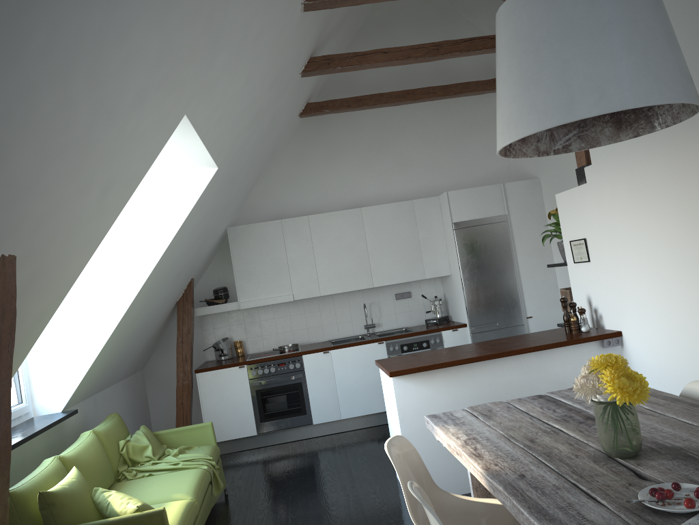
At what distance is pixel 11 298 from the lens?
90.8 inches

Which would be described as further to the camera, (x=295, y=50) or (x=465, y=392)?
(x=295, y=50)

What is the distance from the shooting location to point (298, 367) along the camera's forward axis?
6329 millimetres

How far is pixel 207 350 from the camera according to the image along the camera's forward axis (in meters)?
7.01

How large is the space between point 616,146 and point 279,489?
11.8ft

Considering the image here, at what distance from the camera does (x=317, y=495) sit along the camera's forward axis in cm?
461

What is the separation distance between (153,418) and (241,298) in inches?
69.8

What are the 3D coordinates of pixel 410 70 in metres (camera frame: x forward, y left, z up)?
(7.38, -0.75, 2.34)

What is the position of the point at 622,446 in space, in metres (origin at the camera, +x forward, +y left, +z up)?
(2.14, -0.96, -0.65)

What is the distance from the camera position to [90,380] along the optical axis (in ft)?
15.6

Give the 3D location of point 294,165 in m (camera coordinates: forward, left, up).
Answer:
(7.20, 0.65, 1.16)

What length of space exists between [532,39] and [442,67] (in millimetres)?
5672

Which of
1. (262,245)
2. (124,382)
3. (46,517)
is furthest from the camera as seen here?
(262,245)

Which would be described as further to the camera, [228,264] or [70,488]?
[228,264]

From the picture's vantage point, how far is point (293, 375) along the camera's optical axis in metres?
6.35

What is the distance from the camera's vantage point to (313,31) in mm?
5027

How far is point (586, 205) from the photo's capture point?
449 centimetres

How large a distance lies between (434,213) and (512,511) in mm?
5088

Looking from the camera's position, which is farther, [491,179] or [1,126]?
[491,179]

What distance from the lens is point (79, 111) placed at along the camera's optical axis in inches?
85.2

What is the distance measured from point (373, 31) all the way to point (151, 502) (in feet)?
19.1

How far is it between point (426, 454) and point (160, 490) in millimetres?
1756

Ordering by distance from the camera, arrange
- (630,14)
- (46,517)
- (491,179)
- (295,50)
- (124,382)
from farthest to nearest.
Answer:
(491,179)
(124,382)
(295,50)
(46,517)
(630,14)
